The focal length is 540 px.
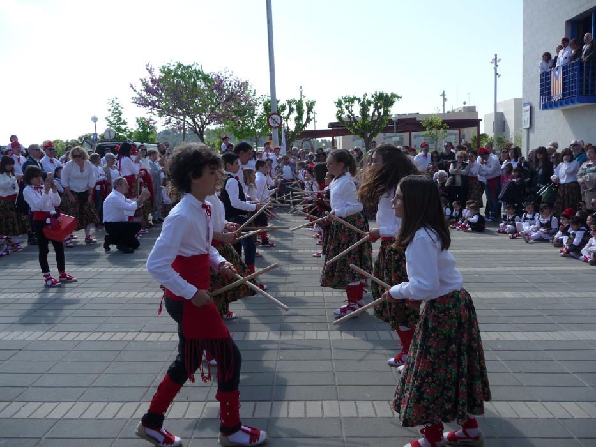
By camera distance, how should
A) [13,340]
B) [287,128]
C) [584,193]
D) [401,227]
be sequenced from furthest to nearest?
[287,128] → [584,193] → [13,340] → [401,227]

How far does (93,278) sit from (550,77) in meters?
13.6

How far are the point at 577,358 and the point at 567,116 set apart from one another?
12.4 meters

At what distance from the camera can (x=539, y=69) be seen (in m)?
16.2

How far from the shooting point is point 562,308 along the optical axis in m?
5.96

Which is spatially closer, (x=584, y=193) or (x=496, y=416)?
(x=496, y=416)

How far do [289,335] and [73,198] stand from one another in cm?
793

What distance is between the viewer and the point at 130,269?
8516mm

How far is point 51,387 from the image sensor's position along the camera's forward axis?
4.20 m

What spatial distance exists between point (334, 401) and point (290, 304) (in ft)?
8.43

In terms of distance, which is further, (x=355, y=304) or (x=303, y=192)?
(x=303, y=192)

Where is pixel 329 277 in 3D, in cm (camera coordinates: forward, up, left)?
(589, -59, -34)

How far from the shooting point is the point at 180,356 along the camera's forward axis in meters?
3.24

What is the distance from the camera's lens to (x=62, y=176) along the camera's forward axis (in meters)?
11.6

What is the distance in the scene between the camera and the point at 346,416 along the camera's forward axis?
364 centimetres

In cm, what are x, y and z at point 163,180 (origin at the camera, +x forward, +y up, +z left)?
(1420, 113, 354)

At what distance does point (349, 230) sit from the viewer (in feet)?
19.1

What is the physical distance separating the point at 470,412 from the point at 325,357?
175 centimetres

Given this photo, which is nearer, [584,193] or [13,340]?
[13,340]

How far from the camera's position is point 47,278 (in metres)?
7.38

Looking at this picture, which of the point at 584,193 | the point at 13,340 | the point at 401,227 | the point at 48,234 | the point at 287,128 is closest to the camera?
the point at 401,227

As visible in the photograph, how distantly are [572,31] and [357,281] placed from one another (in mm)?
13063

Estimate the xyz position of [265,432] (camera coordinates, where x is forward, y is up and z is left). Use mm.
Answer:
(3363, -1302, 203)
